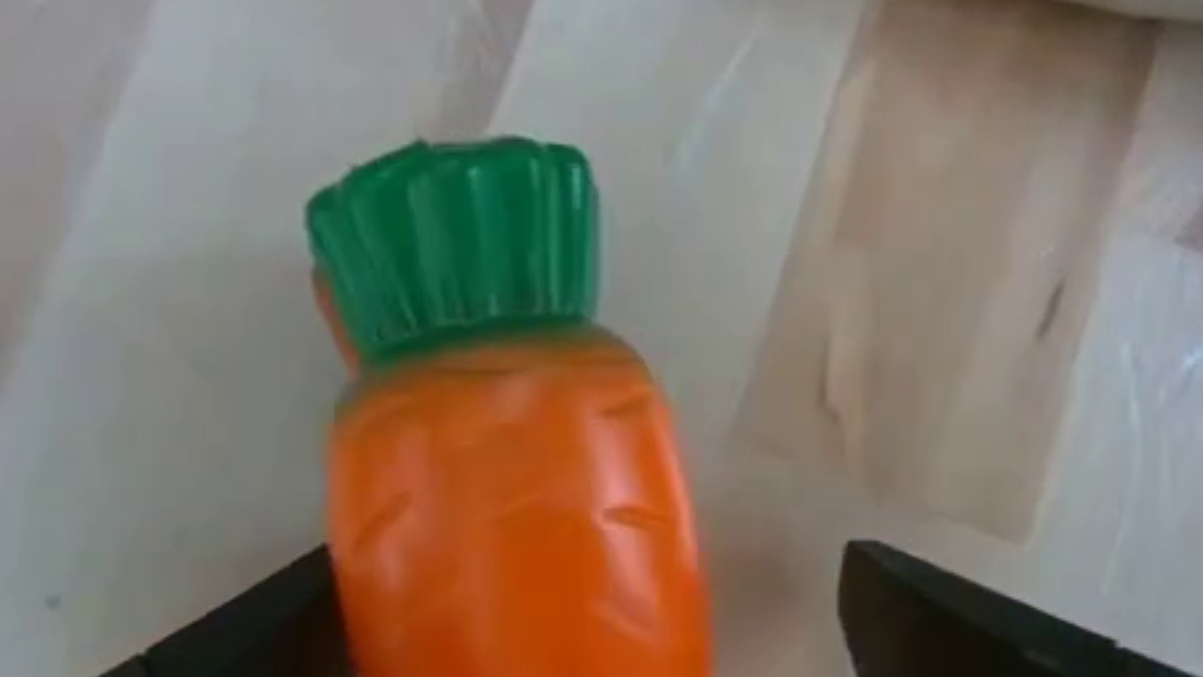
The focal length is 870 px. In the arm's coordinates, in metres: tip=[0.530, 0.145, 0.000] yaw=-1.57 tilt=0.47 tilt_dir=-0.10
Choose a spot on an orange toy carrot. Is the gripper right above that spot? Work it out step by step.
Orange toy carrot: pixel (509, 595)
Where the gripper would land: (628, 581)
Error right in the image ~ -0.015 m
Error up in the image ~ 0.001 m
Image right, in the arm's axes = (cos(yaw), sin(yaw)) = (cos(-1.57), sin(-1.57)) = (0.001, -1.000)
Image up, in the arm's axes = (-sin(yaw), cos(yaw)) = (1.000, 0.001)
Move = error right * image right + error up * image up = -0.015 * (0.001, -1.000) + 0.001 * (1.000, 0.001) = (0.001, 0.015) m
Target = tip + move = (0.530, 0.145) + (0.001, 0.015) = (0.531, 0.160) m
Length of the move = sqrt(0.001**2 + 0.015**2) = 0.015 m
Lined up (within 0.02 m)? 0.015 < 0.02, so yes
